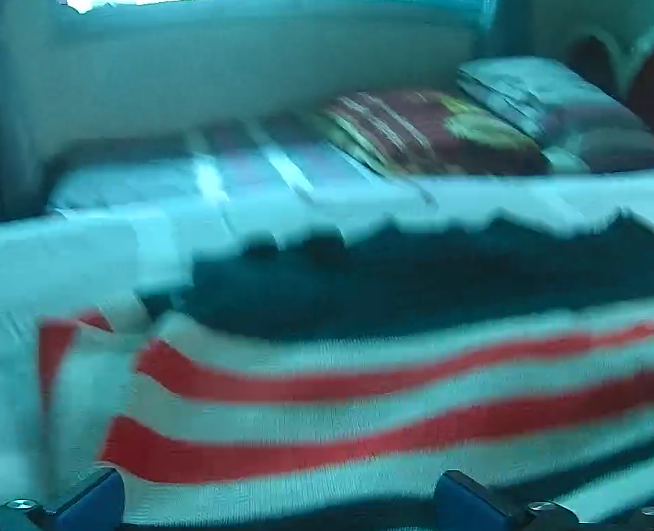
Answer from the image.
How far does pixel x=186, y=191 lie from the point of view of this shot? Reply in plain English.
Pixel x=186, y=191 sits 111.6cm from the camera.
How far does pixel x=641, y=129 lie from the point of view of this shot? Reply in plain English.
Pixel x=641, y=129 sits 136.3cm from the camera.
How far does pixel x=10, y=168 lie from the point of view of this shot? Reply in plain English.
Pixel x=10, y=168 sits 136.5cm from the camera.
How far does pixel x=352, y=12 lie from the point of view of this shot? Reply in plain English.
Pixel x=352, y=12 sits 169.4cm from the camera.
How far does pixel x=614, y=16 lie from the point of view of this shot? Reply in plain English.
Pixel x=614, y=16 sits 165.1cm from the camera.
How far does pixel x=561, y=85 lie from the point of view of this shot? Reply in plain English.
Pixel x=561, y=85 sits 146.0cm from the camera.
